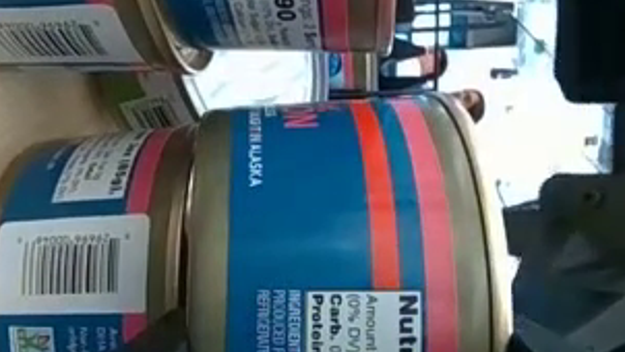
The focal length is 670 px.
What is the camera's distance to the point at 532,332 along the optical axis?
3.67 inches

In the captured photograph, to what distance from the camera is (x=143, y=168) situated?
13.2 cm

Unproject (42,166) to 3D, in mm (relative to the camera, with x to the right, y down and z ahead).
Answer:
(-57, -2, 139)

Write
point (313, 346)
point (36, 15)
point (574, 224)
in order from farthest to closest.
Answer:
point (574, 224) → point (36, 15) → point (313, 346)

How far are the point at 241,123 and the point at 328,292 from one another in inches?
1.30

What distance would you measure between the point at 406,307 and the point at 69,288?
0.068 metres

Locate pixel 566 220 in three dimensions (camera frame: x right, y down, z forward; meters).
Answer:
(0.070, 0.013, 0.190)

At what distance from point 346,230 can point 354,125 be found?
2.1cm

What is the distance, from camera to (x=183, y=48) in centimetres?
13.1

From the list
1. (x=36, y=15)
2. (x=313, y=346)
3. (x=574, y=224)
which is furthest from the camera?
(x=574, y=224)

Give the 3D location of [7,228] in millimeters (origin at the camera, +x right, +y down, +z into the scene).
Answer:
(-61, 10, 130)

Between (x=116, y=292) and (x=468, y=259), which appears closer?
(x=468, y=259)

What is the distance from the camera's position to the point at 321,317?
90 millimetres

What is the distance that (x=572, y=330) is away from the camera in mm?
142

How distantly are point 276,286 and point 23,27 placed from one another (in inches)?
2.77

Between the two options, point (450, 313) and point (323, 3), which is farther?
point (323, 3)

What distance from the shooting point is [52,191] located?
0.133m

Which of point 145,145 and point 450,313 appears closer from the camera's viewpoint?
point 450,313

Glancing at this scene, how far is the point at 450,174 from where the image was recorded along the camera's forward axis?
3.90 inches

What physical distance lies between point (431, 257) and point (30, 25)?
0.270ft

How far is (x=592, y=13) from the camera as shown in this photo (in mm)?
205

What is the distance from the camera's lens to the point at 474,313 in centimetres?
9.1

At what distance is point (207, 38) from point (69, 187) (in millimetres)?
41
